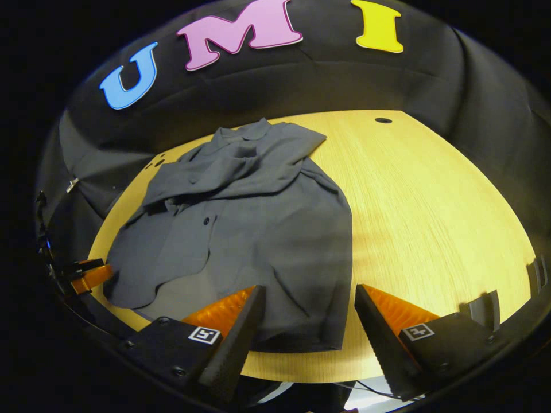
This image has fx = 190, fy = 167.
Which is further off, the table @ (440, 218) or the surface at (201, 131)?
the surface at (201, 131)
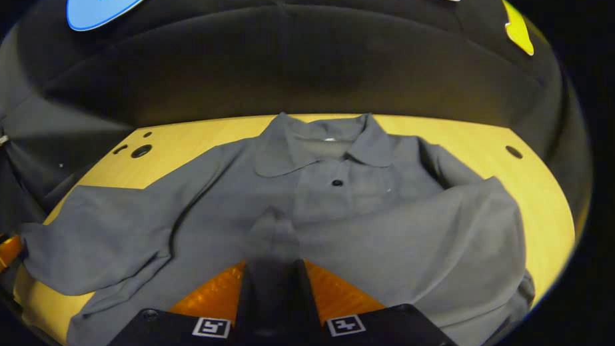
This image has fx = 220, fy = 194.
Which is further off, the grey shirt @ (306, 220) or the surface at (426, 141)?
the surface at (426, 141)
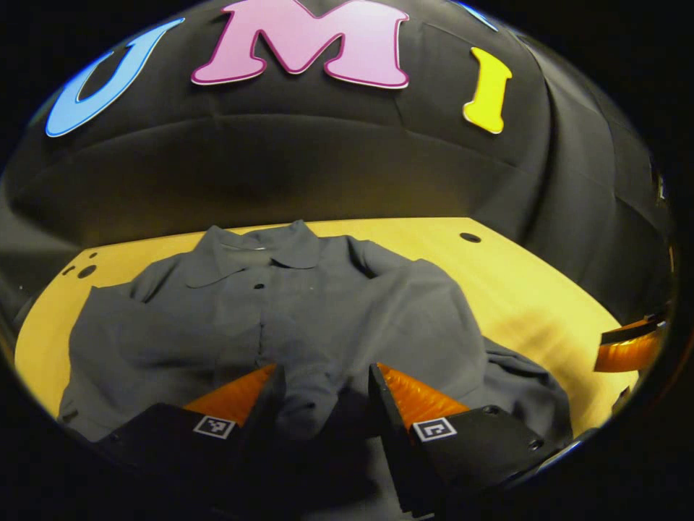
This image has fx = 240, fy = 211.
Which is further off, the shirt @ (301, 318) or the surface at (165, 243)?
the surface at (165, 243)
